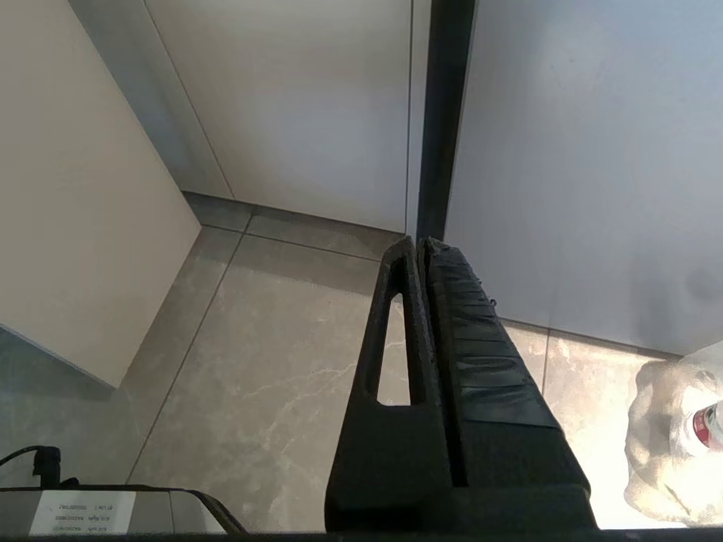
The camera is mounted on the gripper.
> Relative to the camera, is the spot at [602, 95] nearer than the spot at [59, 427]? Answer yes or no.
yes
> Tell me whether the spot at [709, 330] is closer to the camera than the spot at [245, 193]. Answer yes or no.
yes
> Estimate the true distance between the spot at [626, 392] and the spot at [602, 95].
485 mm
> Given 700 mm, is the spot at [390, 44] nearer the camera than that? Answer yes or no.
yes
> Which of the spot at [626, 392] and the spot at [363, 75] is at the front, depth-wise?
the spot at [363, 75]
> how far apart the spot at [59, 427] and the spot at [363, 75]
694 mm
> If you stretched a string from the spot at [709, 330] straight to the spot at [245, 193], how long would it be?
697 mm
